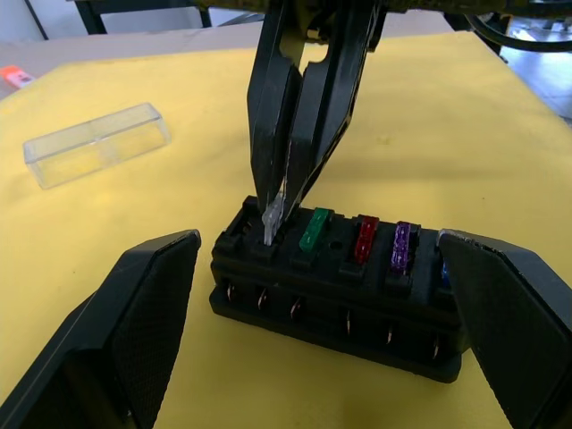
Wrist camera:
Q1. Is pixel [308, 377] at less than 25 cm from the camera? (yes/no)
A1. yes

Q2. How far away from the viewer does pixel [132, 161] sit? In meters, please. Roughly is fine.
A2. 0.25

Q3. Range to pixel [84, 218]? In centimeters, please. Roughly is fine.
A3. 21

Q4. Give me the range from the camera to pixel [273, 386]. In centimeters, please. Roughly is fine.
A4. 12

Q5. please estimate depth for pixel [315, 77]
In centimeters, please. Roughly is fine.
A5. 11

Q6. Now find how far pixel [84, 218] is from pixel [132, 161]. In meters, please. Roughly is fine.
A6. 0.06

